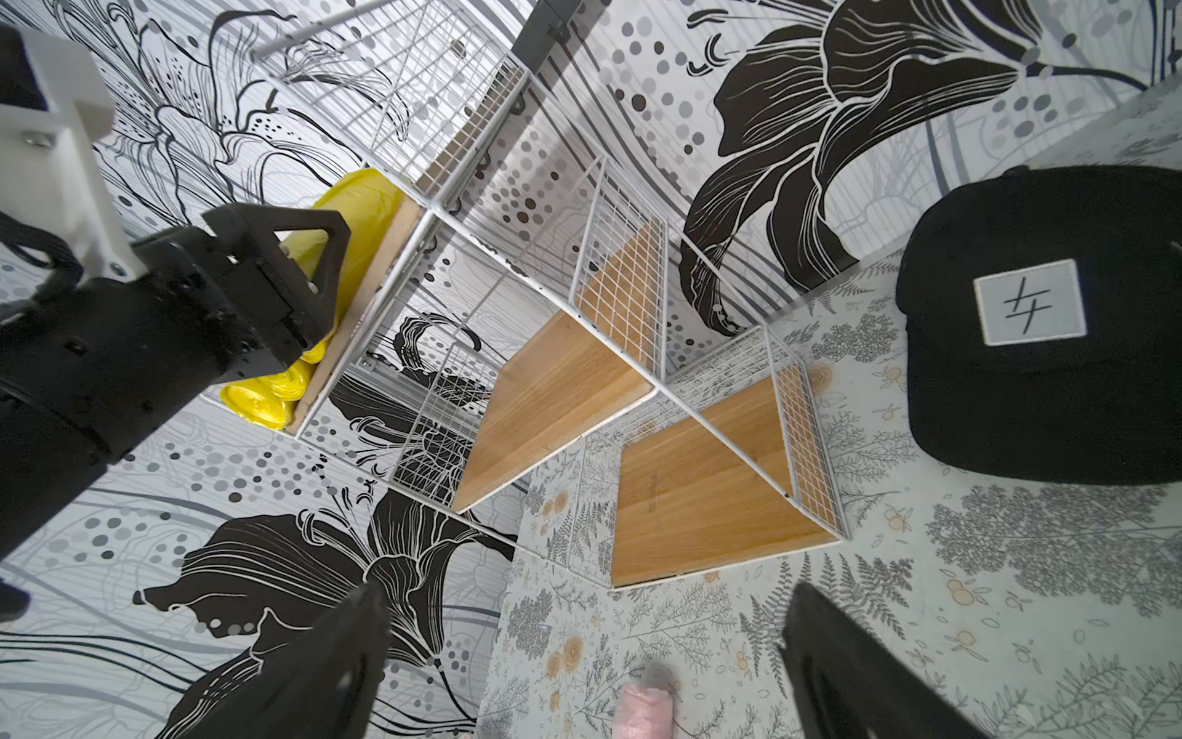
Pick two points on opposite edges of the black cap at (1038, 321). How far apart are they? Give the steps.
True span ≈ 20.4 cm
Edge pixels: (1038, 169), (1038, 481)
Span in pixels = 481 - 169 = 312 px
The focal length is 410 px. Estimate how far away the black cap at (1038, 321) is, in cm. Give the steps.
Distance from the camera = focal length * true span / span in pixels = 410 * 20.4 / 312 = 26.8 cm
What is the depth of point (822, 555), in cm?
36.8
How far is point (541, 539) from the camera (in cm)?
73.2
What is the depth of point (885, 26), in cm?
36.8
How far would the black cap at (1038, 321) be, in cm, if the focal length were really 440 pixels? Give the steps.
Distance from the camera = focal length * true span / span in pixels = 440 * 20.4 / 312 = 28.8 cm
